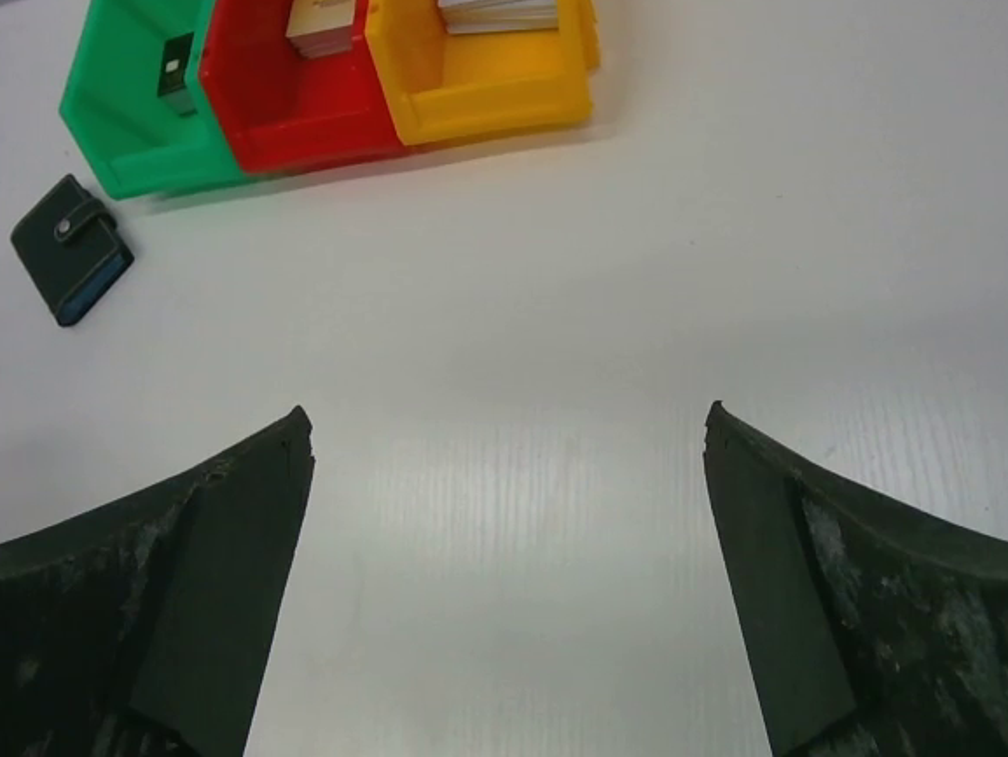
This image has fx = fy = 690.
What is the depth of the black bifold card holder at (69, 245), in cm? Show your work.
True size ≈ 7.7 cm
Opposite edges: (35, 284), (108, 212)
Apparent size = √((108 − 35)² + (284 − 212)²) = 103 px
Distance = focal length × true size ÷ apparent size = 690 × 7.7 ÷ 103 = 51.6 cm
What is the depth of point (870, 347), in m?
0.326
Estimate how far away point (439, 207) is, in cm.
43.3
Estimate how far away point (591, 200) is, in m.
0.400
